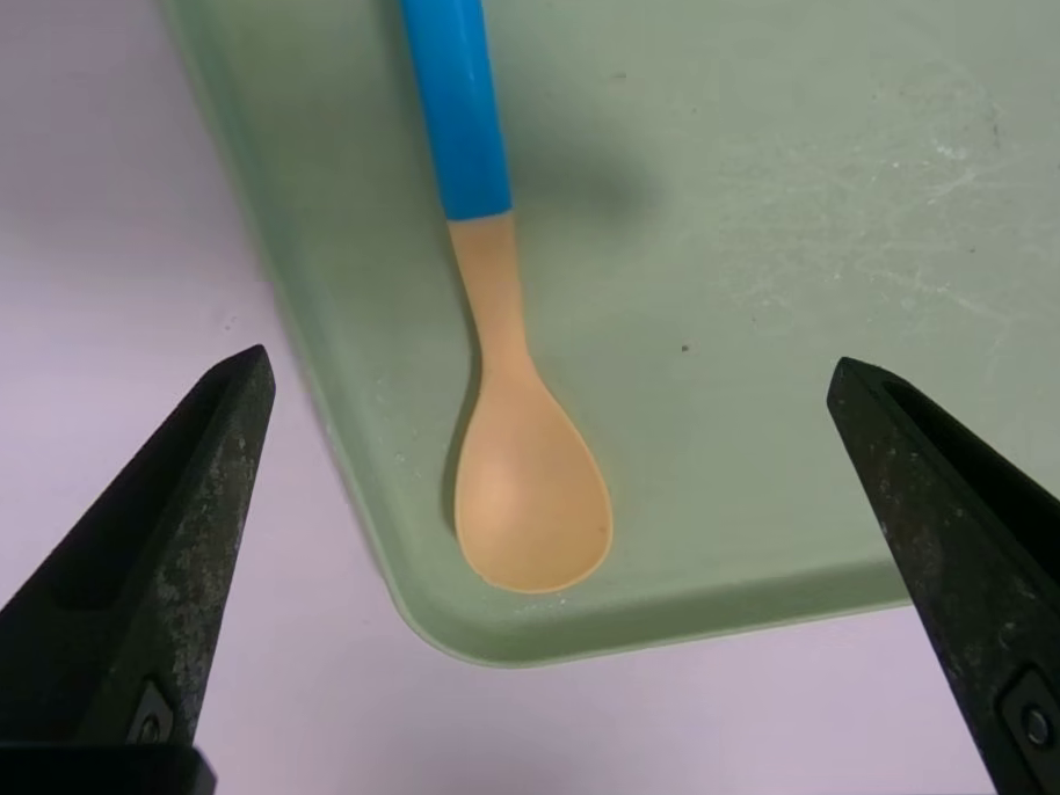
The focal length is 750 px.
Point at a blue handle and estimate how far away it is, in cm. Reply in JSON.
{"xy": [442, 23], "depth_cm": 13.5}
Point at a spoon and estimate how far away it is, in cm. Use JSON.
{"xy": [535, 525], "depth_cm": 19.9}
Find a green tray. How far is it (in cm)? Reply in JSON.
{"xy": [900, 177], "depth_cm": 16.5}
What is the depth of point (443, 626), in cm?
22.2
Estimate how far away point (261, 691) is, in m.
0.245
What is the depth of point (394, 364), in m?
0.186
